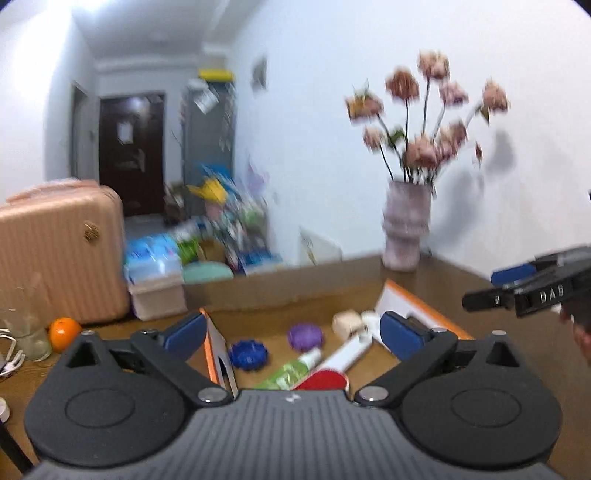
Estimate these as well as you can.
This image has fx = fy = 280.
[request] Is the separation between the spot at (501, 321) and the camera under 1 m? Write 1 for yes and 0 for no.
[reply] 1
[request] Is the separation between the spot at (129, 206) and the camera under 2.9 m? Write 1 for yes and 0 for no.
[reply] 0
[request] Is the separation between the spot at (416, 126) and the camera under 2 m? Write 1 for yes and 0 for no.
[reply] 1
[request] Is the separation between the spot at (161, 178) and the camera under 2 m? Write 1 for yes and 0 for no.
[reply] 0
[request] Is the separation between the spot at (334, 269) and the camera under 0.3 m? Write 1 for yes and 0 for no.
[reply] 0
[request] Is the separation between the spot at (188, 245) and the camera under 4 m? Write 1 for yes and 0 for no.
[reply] 1
